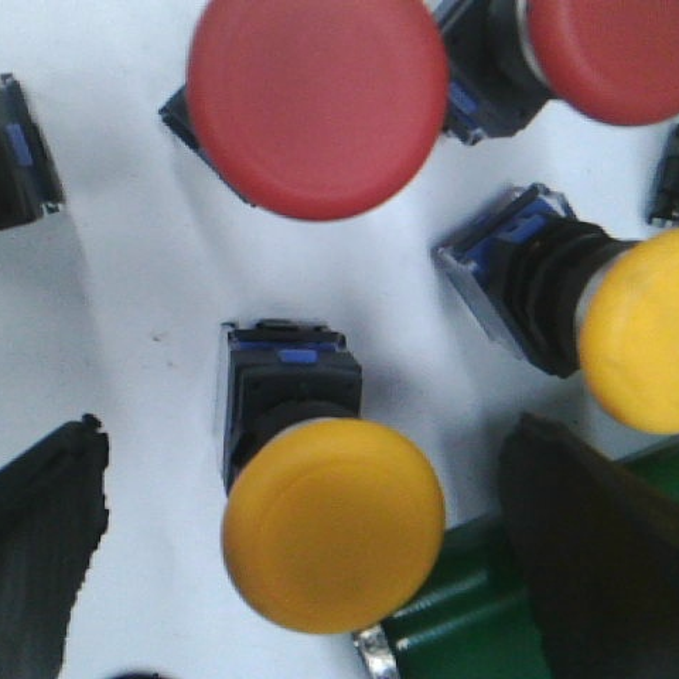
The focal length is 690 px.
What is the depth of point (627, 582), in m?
0.082
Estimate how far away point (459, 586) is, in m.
0.133
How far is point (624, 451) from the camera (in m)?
0.217
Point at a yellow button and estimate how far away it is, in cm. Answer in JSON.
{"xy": [334, 517], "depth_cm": 11.3}
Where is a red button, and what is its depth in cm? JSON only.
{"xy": [316, 98], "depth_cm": 9.7}
